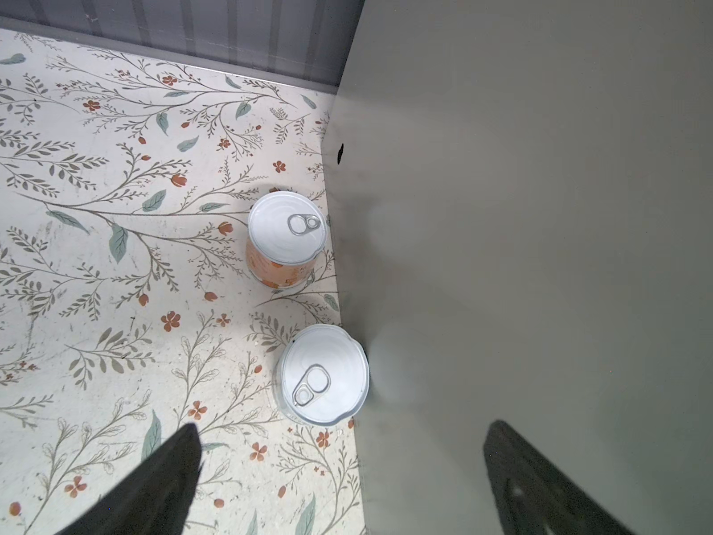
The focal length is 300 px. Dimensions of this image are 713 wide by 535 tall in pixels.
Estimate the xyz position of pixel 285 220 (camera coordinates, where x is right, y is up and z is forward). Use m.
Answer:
(-0.069, 0.042, 0.286)

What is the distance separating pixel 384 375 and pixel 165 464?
183mm

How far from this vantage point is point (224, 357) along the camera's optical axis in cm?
27.6

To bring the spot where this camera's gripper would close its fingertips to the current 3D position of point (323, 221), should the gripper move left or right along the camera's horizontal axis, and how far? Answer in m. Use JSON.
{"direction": "left", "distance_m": 0.029}

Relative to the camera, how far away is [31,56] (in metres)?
0.322

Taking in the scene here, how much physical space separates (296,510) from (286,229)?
8.97 inches

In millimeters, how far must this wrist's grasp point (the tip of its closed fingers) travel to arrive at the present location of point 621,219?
108

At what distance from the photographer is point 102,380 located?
0.237m

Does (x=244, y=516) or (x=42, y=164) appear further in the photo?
(x=42, y=164)

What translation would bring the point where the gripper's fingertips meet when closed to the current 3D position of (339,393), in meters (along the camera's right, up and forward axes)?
(-0.009, -0.044, 0.147)

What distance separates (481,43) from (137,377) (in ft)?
1.070

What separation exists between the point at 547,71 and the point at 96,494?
1.184 ft

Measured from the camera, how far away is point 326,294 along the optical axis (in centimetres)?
33.8

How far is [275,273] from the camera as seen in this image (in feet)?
0.942

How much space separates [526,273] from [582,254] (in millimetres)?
22

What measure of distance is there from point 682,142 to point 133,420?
1.119 feet

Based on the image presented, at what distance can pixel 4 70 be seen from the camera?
306 millimetres

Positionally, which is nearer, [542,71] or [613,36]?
[613,36]

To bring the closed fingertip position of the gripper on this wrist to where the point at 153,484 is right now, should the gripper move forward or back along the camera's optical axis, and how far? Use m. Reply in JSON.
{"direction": "back", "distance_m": 0.025}

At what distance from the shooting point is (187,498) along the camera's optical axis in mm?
84

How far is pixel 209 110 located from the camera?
37.8 cm

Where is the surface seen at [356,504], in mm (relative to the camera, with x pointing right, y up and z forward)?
(-1, -198, 268)

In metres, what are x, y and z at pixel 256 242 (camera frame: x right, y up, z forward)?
(-0.091, 0.021, 0.268)

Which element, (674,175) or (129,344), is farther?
(129,344)

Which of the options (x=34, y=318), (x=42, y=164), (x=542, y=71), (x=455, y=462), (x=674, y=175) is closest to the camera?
(x=674, y=175)

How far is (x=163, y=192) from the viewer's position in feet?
1.037

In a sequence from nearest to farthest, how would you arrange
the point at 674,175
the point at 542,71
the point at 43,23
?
the point at 674,175
the point at 542,71
the point at 43,23
